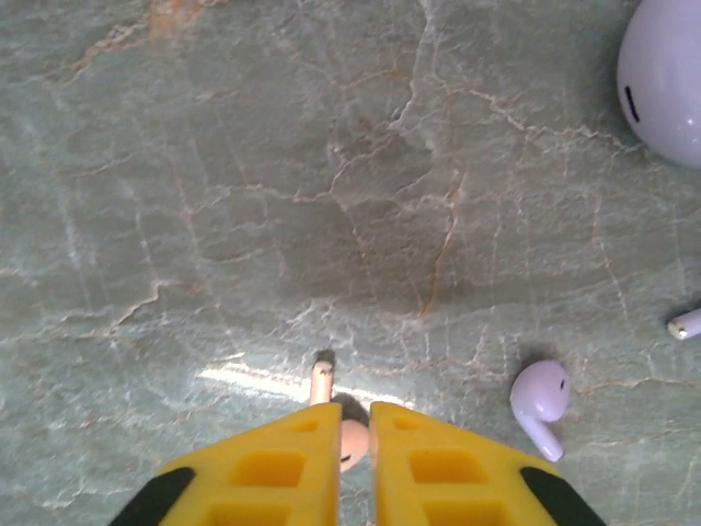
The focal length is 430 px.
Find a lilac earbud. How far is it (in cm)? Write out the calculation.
Location: (540, 400)
Edge pixels: (511, 406), (564, 412)
Size in the image = √((564 - 511)² + (412 - 406)²) = 53 px
Real size ≈ 1.4 cm
Depth = focal length × real size / size in the image = 430 × 1.4 / 53 = 11.4 cm
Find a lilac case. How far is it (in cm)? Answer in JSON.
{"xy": [668, 77], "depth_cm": 9.0}
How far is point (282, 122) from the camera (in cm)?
11.1
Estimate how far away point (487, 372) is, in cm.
12.6
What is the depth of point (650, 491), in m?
0.134
